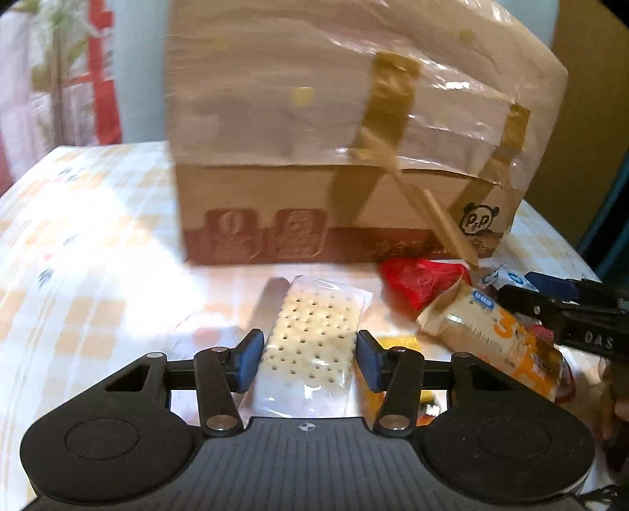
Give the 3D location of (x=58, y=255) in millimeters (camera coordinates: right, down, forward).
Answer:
(-216, -9, 186)

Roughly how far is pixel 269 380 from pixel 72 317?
14.9 cm

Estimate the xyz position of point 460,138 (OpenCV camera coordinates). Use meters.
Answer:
(0.101, -0.084, 0.161)

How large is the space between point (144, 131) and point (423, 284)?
1.11 metres

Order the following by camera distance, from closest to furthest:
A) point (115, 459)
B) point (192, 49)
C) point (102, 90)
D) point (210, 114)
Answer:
point (115, 459) < point (192, 49) < point (210, 114) < point (102, 90)

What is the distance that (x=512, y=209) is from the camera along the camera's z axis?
0.22 metres

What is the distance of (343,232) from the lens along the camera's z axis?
0.20 metres

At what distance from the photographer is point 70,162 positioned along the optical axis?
31.5cm

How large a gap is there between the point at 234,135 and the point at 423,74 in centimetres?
11.0

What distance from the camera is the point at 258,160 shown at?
0.500 ft

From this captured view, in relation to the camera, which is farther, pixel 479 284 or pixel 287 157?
pixel 479 284

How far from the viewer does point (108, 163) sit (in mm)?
314

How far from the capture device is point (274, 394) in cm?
11.5

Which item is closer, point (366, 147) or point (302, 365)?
point (302, 365)

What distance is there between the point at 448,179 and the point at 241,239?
5.90 inches

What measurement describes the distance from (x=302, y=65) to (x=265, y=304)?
14.4cm

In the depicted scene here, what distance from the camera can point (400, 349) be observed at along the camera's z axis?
0.10 m

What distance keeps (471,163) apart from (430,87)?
70 mm

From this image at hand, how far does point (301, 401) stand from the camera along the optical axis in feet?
0.38

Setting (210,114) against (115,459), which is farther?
(210,114)

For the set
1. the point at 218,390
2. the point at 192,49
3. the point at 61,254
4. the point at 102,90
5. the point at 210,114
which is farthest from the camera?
the point at 102,90

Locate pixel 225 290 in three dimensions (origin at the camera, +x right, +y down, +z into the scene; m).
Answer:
(-0.056, 0.016, 0.193)

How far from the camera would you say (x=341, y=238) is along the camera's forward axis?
0.677 feet
